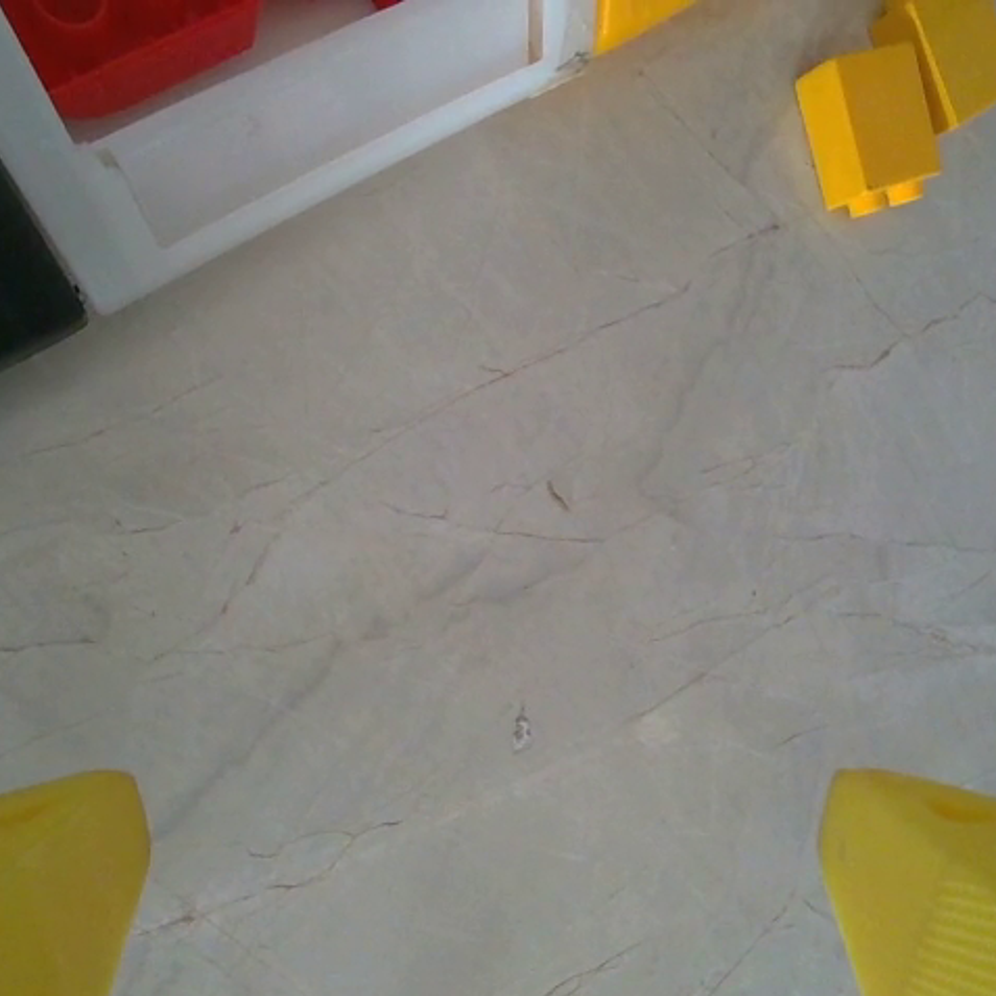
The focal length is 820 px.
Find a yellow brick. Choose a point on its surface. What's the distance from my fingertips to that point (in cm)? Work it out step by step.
Where the fingertips would meet: pixel (483, 814), depth ≈ 9.3 cm
Yellow brick: pixel (861, 103), depth ≈ 22.7 cm
Ahead = object depth − fingertip depth = 22.7 − 9.3 = 13.4 cm
Right of the fingertips ≈ 10.7 cm
Down from the fingertips ≈ -14.7 cm
Total distance = √(ahead² + right² + down²) = √(13.4² + 10.7² + (-14.7)²) = 22.6 cm
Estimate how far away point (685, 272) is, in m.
0.226
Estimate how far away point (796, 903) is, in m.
0.244
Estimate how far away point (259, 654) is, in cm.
18.9
